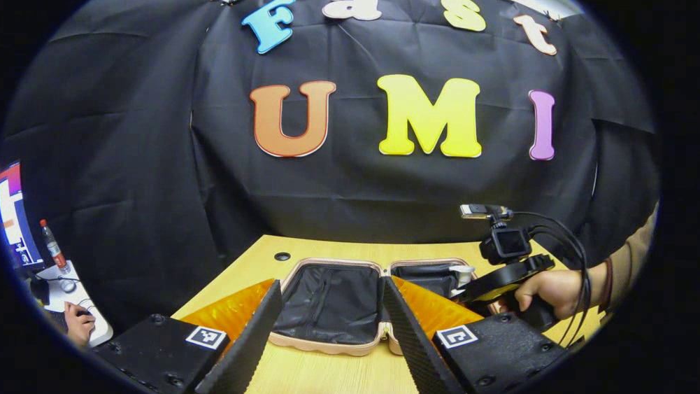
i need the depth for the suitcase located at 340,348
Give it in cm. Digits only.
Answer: 29.2
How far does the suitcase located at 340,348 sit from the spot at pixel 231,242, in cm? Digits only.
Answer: 66.9
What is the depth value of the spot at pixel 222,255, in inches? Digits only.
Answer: 30.0
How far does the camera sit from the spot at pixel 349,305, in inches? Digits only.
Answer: 15.8
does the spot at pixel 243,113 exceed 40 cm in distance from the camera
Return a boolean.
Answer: true
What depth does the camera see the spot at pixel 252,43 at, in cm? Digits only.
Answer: 58.7
